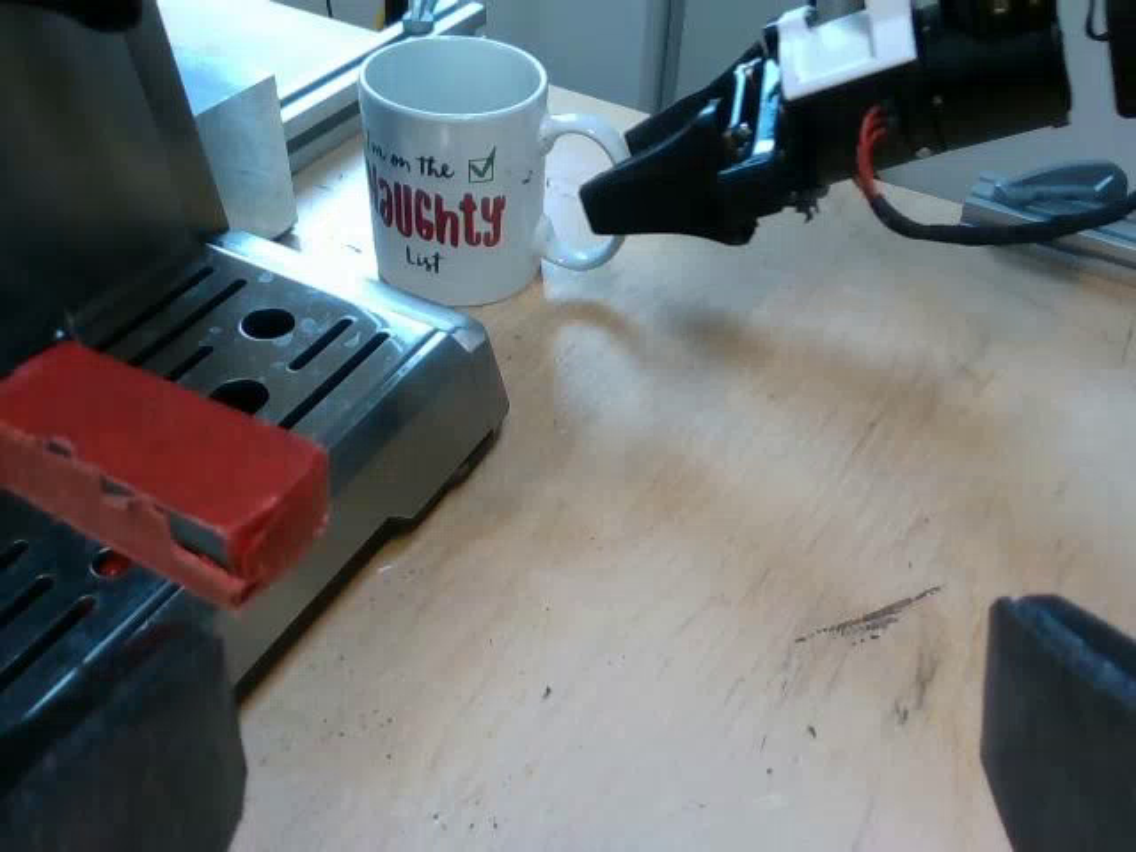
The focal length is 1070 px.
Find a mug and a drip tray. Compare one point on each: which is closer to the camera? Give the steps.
Mug: at (455, 169), depth ≈ 45.2 cm
Drip tray: at (355, 347), depth ≈ 38.3 cm
Compare the depths: 38.3 < 45.2
Closer: drip tray
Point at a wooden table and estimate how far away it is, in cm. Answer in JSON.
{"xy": [746, 531], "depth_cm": 40.7}
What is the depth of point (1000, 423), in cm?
46.3
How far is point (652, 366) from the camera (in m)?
0.479
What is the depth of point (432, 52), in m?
0.496
